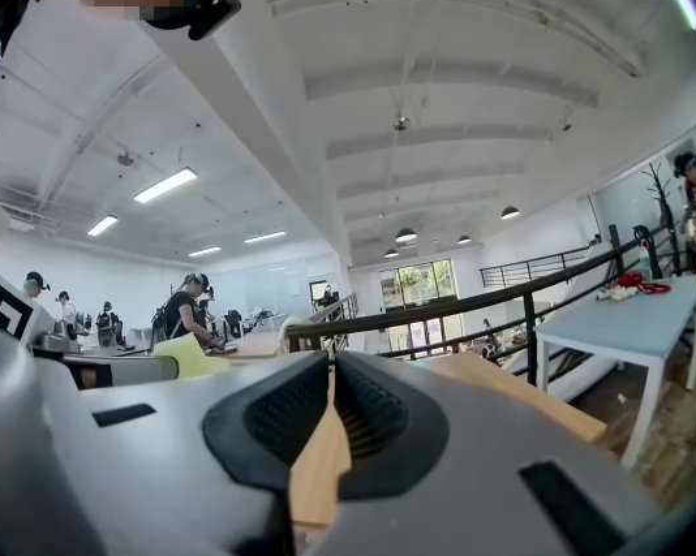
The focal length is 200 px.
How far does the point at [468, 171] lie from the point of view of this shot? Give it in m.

4.15 metres

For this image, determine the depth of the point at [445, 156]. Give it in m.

3.64 metres

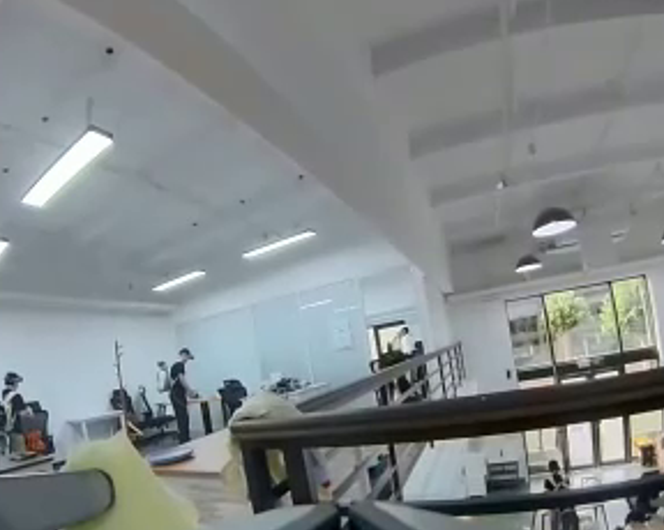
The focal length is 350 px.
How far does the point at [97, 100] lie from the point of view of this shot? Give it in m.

2.83 metres

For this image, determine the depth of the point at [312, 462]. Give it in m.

0.79 metres

